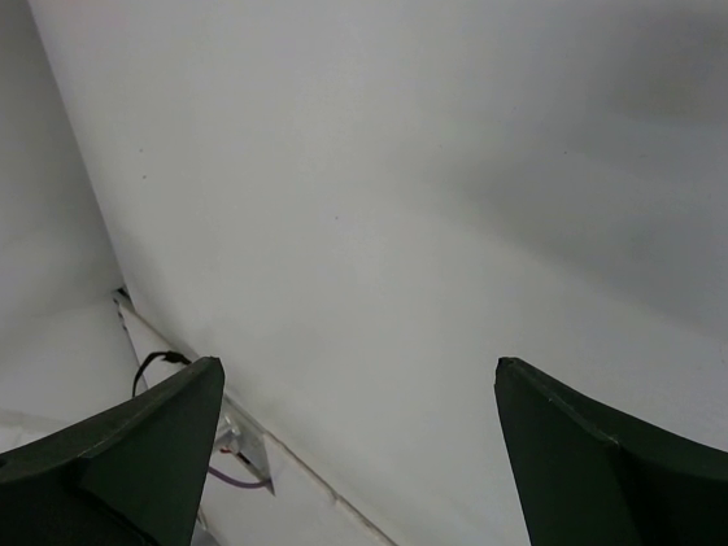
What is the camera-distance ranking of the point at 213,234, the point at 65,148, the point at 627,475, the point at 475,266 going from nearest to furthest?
1. the point at 627,475
2. the point at 475,266
3. the point at 213,234
4. the point at 65,148

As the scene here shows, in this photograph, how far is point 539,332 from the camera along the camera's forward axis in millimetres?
258

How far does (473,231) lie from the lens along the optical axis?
10.37 inches

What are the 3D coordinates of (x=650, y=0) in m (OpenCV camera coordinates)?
(0.095, -0.091, 0.171)

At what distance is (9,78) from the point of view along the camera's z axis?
66.4 cm

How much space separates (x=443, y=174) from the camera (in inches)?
10.34

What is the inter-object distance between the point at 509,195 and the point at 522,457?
0.474ft

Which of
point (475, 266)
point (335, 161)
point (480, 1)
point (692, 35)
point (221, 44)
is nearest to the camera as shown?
point (692, 35)

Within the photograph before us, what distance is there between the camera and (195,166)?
457mm

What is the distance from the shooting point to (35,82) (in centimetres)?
68.4

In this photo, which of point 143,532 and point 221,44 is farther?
point 221,44

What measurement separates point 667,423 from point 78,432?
23.6 cm

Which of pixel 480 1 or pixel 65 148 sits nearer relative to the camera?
pixel 480 1

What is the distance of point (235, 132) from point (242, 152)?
15 millimetres

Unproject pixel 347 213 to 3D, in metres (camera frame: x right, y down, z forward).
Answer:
(-0.011, -0.038, 0.332)

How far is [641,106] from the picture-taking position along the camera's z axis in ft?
0.608

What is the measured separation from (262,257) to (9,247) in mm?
521

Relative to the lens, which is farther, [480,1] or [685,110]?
[480,1]

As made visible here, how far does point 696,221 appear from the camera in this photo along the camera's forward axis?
18.7 cm

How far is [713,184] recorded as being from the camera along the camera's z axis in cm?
17.8

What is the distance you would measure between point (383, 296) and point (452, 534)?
0.695 ft

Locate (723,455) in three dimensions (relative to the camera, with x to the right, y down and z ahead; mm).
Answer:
(55, 28, 76)

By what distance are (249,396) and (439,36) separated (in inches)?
18.76
